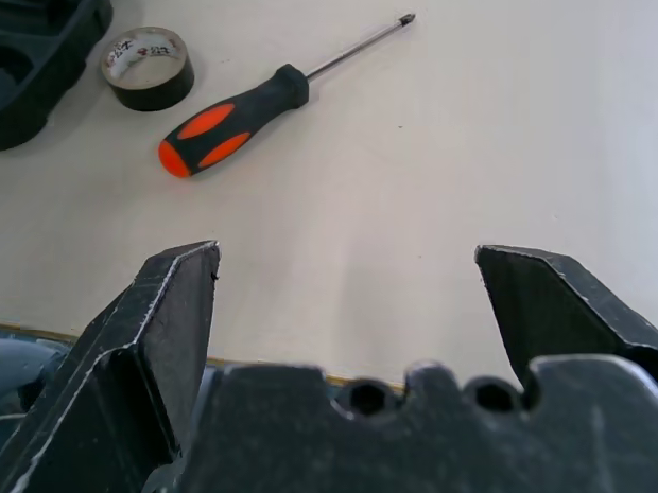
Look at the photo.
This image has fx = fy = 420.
What's the range from the camera to pixel (352,271)?
20.8 centimetres

Does pixel (299,304) lie farther from the camera than pixel (154,142)?
No

As seen in the photo, which lies farther from the camera: pixel (110,319) or pixel (536,221)?
Pixel (536,221)

